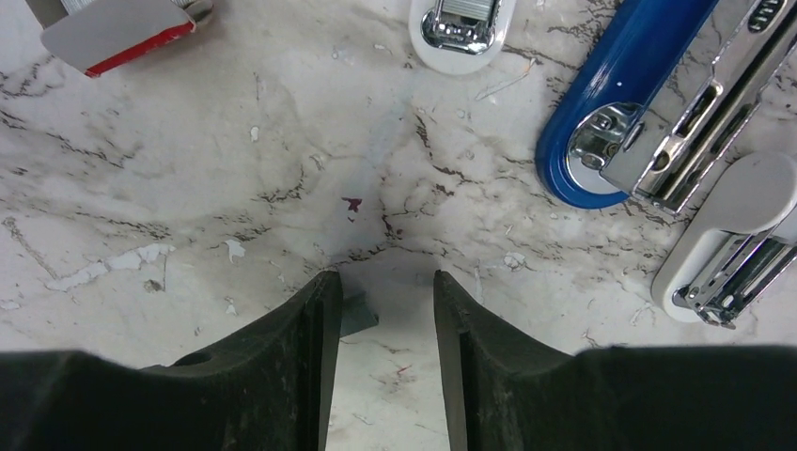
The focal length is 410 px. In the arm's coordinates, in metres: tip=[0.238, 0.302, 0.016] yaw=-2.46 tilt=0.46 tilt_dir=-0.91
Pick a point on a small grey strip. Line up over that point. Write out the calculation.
Small grey strip: at (360, 313)
Where the gripper would land: (386, 275)
Gap right in the image ≈ -0.010 m
Gap up in the image ≈ -0.016 m
Image right, in the arm's axes = (cos(yaw), sin(yaw)) = (cos(-2.46), sin(-2.46)) = (-0.777, -0.630)
Image up, in the arm's axes = (-sin(yaw), cos(yaw)) = (0.630, -0.777)
Move = gap right * image right + gap up * image up = -0.010 * (-0.777, -0.630) + (-0.016) * (0.630, -0.777) = (-0.002, 0.019) m
New position = tip + move = (0.238, 0.302) + (-0.002, 0.019) = (0.236, 0.321) m
Length of the move = sqrt((-0.002)^2 + 0.019^2) = 0.019 m
Already lined up (within 0.02 m)? 0.019 < 0.02, so yes
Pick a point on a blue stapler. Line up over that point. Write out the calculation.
Blue stapler: at (601, 132)
Where the gripper would land: (386, 275)
Gap right in the image ≈ 0.065 m
Gap up in the image ≈ 0.054 m
Image right, in the arm's axes = (cos(yaw), sin(yaw)) = (cos(-2.46), sin(-2.46)) = (-0.777, -0.630)
Image up, in the arm's axes = (-sin(yaw), cos(yaw)) = (0.630, -0.777)
Move = gap right * image right + gap up * image up = 0.065 * (-0.777, -0.630) + 0.054 * (0.630, -0.777) = (-0.016, -0.083) m
New position = tip + move = (0.238, 0.302) + (-0.016, -0.083) = (0.222, 0.219) m
Length of the move = sqrt((-0.016)^2 + (-0.083)^2) = 0.085 m
Already lined up (within 0.02 m)? 0.085 >= 0.02, so no
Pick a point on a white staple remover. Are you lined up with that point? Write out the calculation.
White staple remover: at (728, 240)
Where the gripper would land: (386, 275)
Gap right in the image ≈ 0.115 m
Gap up in the image ≈ 0.018 m
Image right, in the arm's axes = (cos(yaw), sin(yaw)) = (cos(-2.46), sin(-2.46)) = (-0.777, -0.630)
Image up, in the arm's axes = (-sin(yaw), cos(yaw)) = (0.630, -0.777)
Move = gap right * image right + gap up * image up = 0.115 * (-0.777, -0.630) + 0.018 * (0.630, -0.777) = (-0.078, -0.086) m
New position = tip + move = (0.238, 0.302) + (-0.078, -0.086) = (0.160, 0.216) m
Length of the move = sqrt((-0.078)^2 + (-0.086)^2) = 0.116 m
Lined up (within 0.02 m)? 0.116 >= 0.02, so no
